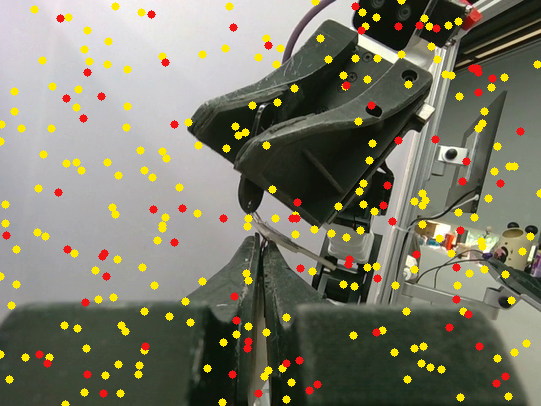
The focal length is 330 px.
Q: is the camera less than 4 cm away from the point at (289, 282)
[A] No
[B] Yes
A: A
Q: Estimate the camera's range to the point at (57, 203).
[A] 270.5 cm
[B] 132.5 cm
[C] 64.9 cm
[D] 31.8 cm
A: C
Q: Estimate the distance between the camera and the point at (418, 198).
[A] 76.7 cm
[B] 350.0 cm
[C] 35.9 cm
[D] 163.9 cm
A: A
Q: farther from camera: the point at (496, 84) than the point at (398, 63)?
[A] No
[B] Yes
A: B
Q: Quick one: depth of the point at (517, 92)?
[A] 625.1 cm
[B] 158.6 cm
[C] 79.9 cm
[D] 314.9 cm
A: D
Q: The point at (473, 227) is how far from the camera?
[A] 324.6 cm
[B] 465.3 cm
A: A
